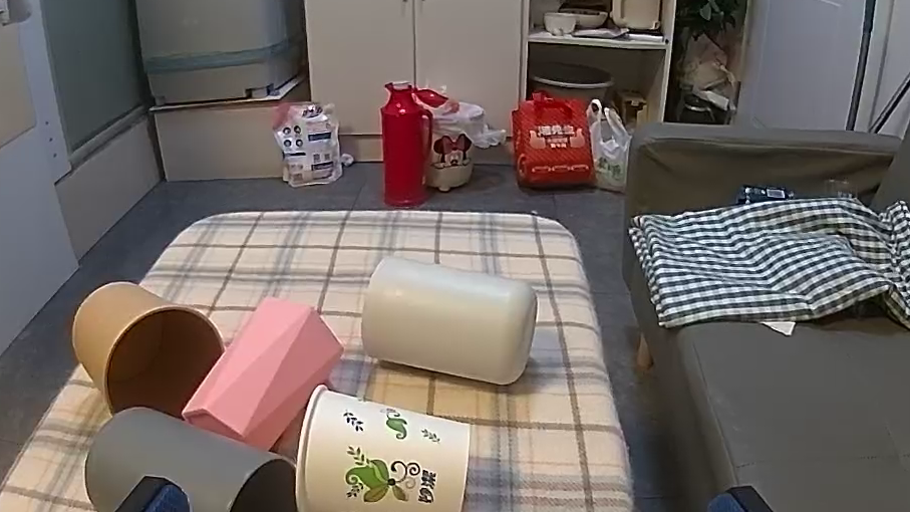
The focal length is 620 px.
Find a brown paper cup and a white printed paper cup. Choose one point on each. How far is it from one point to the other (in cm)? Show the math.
Brown paper cup: at (146, 350), depth ≈ 39.4 cm
White printed paper cup: at (369, 459), depth ≈ 28.7 cm
Offset across the image ≈ 17.8 cm
Depth offset = 39.4 − 28.7 = 10.7 cm
Distance = √(offset across the image² + depth offset²) = √(17.8² + 10.7²) = 20.8 cm
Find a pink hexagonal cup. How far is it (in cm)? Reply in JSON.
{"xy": [286, 350], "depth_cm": 35.6}
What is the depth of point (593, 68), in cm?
201.4
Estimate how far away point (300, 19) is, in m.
1.949
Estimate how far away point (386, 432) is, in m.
0.295
